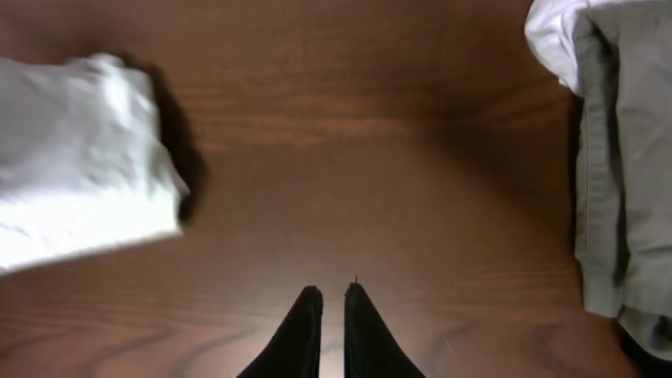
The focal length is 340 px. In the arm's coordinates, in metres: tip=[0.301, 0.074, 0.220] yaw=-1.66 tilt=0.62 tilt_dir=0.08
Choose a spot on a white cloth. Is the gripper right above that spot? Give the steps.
White cloth: at (95, 188)
Going straight down, the gripper lands at: (363, 269)
Error right in the picture: about -0.222 m
Error up in the picture: about 0.068 m
Picture right, in the arm's axes = (cos(yaw), sin(yaw)) = (cos(-1.66), sin(-1.66)) = (-0.089, -0.996)
Picture up, in the arm's axes = (-sin(yaw), cos(yaw)) = (0.996, -0.089)
Move = error right * picture right + error up * picture up = -0.222 * (-0.089, -0.996) + 0.068 * (0.996, -0.089) = (0.087, 0.215) m
Target = tip + move = (0.301, 0.074) + (0.087, 0.215) = (0.388, 0.289) m
Distance to move = sqrt(0.087^2 + 0.215^2) = 0.232 m
Lined up (within 0.02 m)? 0.232 >= 0.02, so no
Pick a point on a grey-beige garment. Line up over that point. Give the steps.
Grey-beige garment: at (624, 30)
Going straight down, the gripper lands at: (363, 269)
Error right in the picture: about 0.209 m
Error up in the picture: about 0.187 m
Picture right, in the arm's axes = (cos(yaw), sin(yaw)) = (cos(-1.66), sin(-1.66)) = (-0.089, -0.996)
Picture up, in the arm's axes = (-sin(yaw), cos(yaw)) = (0.996, -0.089)
Move = error right * picture right + error up * picture up = 0.209 * (-0.089, -0.996) + 0.187 * (0.996, -0.089) = (0.168, -0.225) m
Target = tip + move = (0.301, 0.074) + (0.168, -0.225) = (0.469, -0.151) m
Distance to move = sqrt(0.168^2 + (-0.225)^2) = 0.281 m
Lined up already (within 0.02 m)? 0.281 >= 0.02, so no
